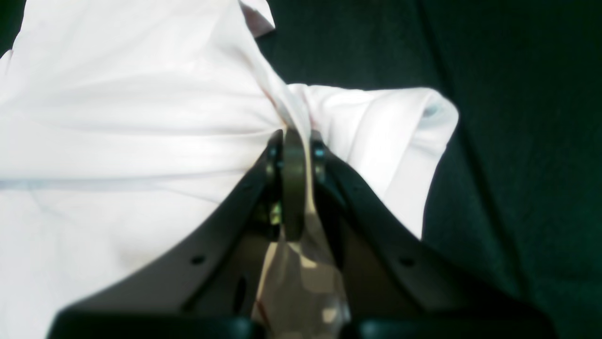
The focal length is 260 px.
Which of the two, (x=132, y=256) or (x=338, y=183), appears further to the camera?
(x=132, y=256)

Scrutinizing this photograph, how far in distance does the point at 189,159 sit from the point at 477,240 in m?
0.162

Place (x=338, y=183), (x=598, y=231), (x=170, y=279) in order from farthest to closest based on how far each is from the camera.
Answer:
(x=598, y=231) → (x=338, y=183) → (x=170, y=279)

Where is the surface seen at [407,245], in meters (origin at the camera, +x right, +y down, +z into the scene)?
(0.026, 0.018, 0.063)

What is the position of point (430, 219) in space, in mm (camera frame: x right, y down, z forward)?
(69, 26, 138)

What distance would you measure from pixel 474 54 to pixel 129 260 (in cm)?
22.1

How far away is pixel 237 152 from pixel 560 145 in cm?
16.8

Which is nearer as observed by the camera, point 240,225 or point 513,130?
point 240,225

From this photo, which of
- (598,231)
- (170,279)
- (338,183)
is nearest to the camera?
(170,279)

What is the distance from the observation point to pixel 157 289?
0.050 m

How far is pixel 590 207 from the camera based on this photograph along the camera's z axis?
126 millimetres

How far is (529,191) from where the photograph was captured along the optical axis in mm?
131

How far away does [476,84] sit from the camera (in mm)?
138

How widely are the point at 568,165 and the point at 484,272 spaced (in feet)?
0.226

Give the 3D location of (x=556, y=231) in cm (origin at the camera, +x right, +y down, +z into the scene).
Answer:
(12.9, 3.1, 12.8)

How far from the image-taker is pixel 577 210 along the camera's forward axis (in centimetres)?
12.7

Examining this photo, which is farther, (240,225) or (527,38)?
(527,38)

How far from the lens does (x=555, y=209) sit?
129mm

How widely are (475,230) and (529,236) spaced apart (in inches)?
0.98

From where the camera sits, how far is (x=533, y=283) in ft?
0.422

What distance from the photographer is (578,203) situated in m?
0.127

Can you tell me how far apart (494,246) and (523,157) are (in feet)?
0.159

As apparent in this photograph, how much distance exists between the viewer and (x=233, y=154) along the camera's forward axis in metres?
0.144
